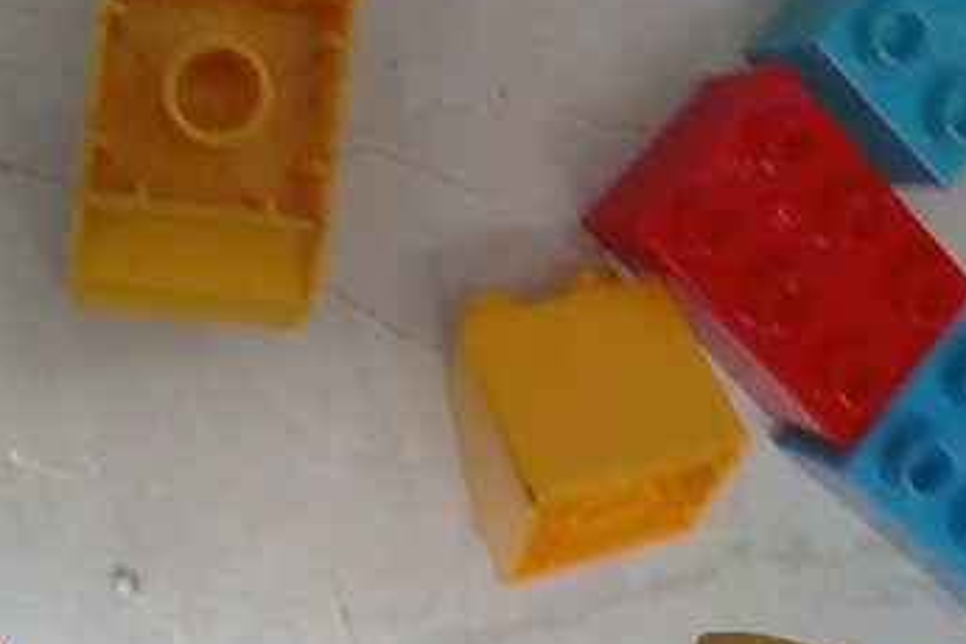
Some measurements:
Should the red brick seen at (x=779, y=250) go left or right if it is to be horizontally centred in this photo?
Left
in this photo, which way does the upturned yellow brick seen at (x=217, y=82) have to slide to end up at the small yellow brick seen at (x=592, y=424): right or left?
Right
Robot gripper fingers open to 5cm: is the small yellow brick seen at (x=592, y=424) too wide to fit between them? Answer yes or no.
No
With respect to the image's vertical axis, is the small yellow brick seen at (x=592, y=424) displaced down or up from the red brick seen at (x=779, y=250)?
Down
If the robot picked up the upturned yellow brick seen at (x=217, y=82) and carried it over to the red brick seen at (x=779, y=250), would it move up or down in the image?
Down
